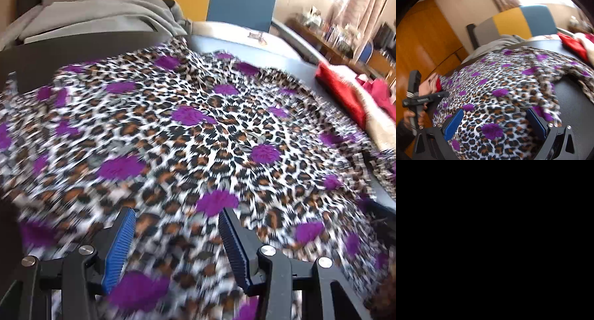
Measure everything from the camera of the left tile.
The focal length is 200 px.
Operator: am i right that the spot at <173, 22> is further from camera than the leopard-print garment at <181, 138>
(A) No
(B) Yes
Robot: (B)
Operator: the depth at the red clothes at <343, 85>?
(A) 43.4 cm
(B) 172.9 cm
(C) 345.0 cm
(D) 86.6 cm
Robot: (A)
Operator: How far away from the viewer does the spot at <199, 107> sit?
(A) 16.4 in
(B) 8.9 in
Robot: (B)
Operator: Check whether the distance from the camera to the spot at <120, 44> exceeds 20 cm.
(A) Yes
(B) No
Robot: (A)
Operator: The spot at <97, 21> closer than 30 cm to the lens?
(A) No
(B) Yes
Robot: (A)
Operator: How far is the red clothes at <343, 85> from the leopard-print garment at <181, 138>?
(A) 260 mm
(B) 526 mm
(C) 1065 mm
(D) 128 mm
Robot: (B)
